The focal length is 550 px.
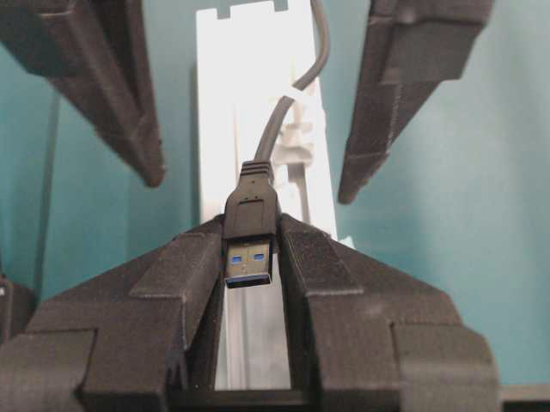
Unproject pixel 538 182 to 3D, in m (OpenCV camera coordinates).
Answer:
(0.131, -0.010, 0.260)

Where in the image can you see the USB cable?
(279, 120)

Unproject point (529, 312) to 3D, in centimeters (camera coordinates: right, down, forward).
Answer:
(11.6, 4.8, 23.9)

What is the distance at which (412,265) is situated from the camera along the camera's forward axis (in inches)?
9.94

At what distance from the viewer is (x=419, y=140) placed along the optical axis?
275mm

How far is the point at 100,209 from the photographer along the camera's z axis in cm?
28.3

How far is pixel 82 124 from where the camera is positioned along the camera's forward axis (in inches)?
11.91

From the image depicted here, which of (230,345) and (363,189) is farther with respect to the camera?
(363,189)

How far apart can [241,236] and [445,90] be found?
0.180 meters

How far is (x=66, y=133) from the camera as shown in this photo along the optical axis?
0.991 feet

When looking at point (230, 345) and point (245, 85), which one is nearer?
point (230, 345)

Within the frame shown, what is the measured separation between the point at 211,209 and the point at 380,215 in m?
0.081

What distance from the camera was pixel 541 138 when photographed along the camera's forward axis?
0.268 m

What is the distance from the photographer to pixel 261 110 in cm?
26.9

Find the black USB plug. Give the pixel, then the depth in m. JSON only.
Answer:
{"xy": [249, 257], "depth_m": 0.148}

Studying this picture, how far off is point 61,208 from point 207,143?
0.087 m

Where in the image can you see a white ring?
(298,138)

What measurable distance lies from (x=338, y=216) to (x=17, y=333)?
0.523 feet

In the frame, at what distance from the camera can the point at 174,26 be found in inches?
12.57
